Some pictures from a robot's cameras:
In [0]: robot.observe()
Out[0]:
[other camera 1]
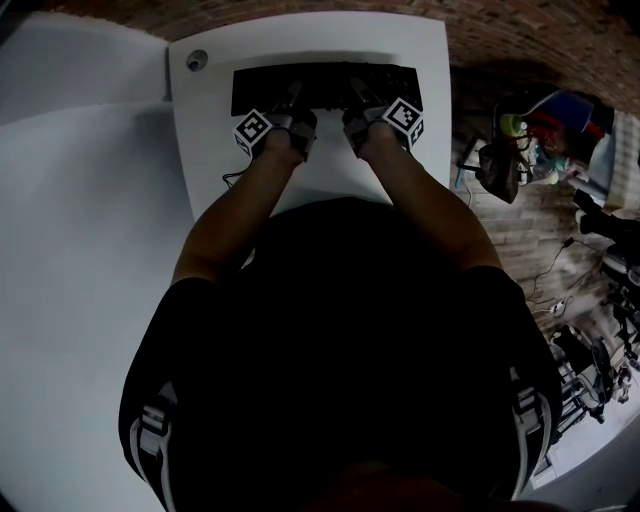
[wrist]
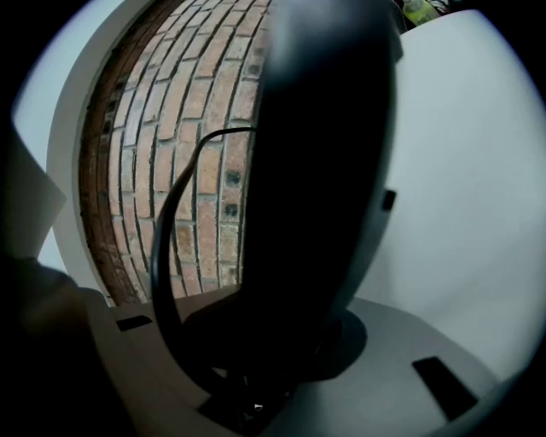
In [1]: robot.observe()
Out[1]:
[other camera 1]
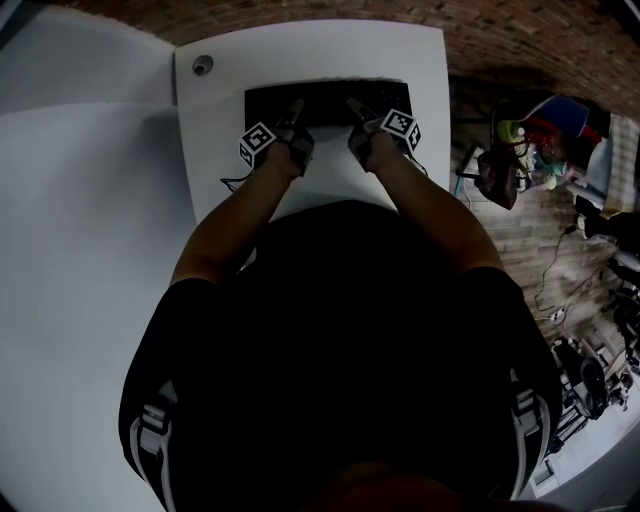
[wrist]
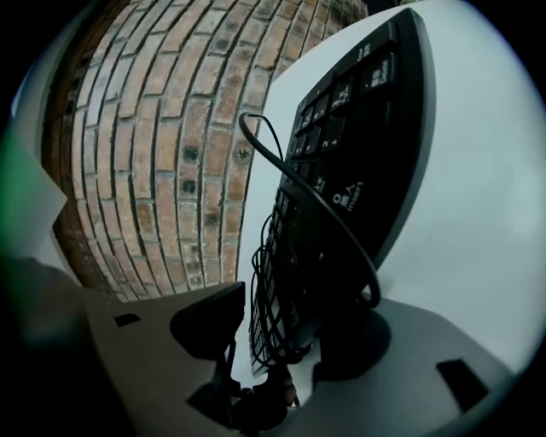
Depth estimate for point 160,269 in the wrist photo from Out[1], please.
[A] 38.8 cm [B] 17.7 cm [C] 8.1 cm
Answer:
A
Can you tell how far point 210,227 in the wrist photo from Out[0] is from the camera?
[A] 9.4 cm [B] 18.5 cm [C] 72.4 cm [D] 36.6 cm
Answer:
D
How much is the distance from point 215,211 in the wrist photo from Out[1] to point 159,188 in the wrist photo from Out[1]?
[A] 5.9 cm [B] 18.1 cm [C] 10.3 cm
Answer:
B
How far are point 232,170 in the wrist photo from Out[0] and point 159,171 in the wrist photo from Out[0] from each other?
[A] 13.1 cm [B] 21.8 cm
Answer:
B
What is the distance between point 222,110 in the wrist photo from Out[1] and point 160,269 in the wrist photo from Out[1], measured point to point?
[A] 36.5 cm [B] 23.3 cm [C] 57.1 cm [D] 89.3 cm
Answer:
C
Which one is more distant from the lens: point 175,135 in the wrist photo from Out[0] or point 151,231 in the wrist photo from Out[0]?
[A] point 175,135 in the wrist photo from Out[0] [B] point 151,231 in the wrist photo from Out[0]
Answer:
B
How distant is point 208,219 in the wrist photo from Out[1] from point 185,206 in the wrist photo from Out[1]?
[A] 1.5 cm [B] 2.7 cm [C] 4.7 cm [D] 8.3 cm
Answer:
D
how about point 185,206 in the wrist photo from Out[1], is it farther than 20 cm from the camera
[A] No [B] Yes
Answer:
B
